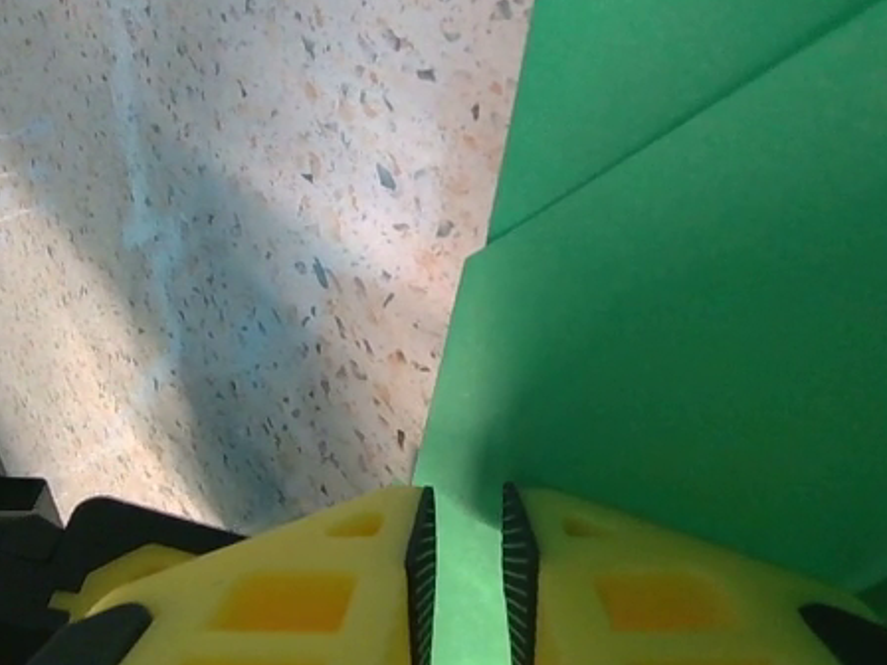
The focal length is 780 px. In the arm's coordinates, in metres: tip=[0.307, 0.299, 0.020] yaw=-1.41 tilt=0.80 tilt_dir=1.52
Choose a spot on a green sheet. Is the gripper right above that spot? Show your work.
Green sheet: at (787, 341)
Going straight down, the gripper lands at: (506, 499)
Offset right in the picture ≈ 0.033 m
Offset up in the picture ≈ 0.033 m
Picture right, in the arm's axes = (cos(yaw), sin(yaw)) = (cos(-1.41), sin(-1.41)) = (0.160, -0.987)
Picture up, in the arm's axes = (-sin(yaw), cos(yaw)) = (0.987, 0.160)
Move = offset right × picture right + offset up × picture up = 0.033 × (0.160, -0.987) + 0.033 × (0.987, 0.160) = (0.038, -0.027) m
Target = tip + move = (0.307, 0.299) + (0.038, -0.027) = (0.345, 0.272) m
Length of the move = √(0.038² + (-0.027)²) = 0.047 m
Lined up (within 0.02 m)? 0.047 ≥ 0.02, so no
